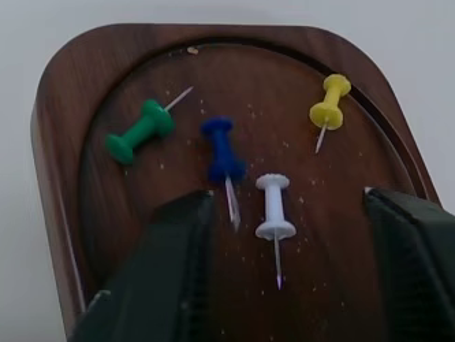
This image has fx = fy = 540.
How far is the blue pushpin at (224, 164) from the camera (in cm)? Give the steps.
True size ≈ 2.6 cm
Endpoints: (211, 118), (240, 219)
Size in pixels = √((240 - 211)² + (219 - 118)²) = 105 px
Depth = focal length × true size / size in pixels = 540 × 2.6 / 105 = 13.4 cm
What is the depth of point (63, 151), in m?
0.112
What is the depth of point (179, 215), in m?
0.081
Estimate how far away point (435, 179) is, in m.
0.181
